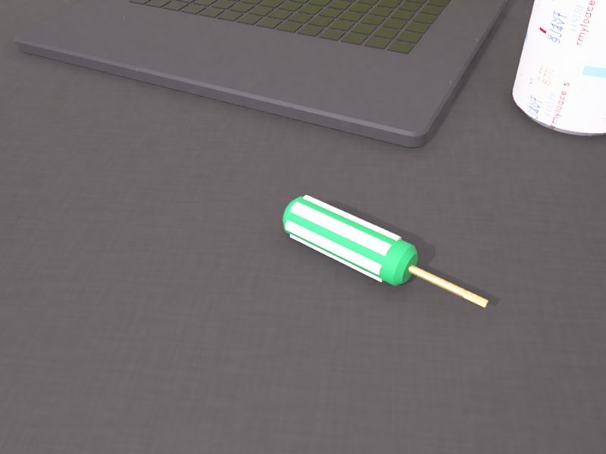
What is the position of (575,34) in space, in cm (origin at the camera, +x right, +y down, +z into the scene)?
(15.2, -10.8, 31.6)

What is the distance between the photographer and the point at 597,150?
13.54 inches

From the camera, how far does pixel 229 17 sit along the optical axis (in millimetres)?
477

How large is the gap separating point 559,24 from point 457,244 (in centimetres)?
14.4

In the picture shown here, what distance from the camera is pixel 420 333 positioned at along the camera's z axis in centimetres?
24.9

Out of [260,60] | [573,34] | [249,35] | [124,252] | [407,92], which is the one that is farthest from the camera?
[249,35]

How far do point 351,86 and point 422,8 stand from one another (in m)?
0.15

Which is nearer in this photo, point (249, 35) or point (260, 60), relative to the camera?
point (260, 60)

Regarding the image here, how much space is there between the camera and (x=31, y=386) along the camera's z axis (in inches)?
9.28

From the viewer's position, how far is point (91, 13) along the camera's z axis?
0.49 m

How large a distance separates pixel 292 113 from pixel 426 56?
0.12 metres

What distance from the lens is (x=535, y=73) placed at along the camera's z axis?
0.35 m

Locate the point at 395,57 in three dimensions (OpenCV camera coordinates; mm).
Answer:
(68, -124, 416)

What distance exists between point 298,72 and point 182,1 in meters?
0.17

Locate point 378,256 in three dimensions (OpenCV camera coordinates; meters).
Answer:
(0.034, 0.014, 0.259)

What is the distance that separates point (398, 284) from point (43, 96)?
0.999ft

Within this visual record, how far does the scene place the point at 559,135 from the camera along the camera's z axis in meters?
0.36

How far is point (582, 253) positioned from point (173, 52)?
31.9 centimetres

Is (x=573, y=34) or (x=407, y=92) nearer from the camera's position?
(x=573, y=34)

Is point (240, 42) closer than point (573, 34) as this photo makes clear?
No

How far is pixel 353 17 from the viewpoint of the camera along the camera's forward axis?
0.47 m

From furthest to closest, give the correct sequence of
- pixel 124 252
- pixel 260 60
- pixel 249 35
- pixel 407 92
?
pixel 249 35 → pixel 260 60 → pixel 407 92 → pixel 124 252

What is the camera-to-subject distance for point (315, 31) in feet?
1.48
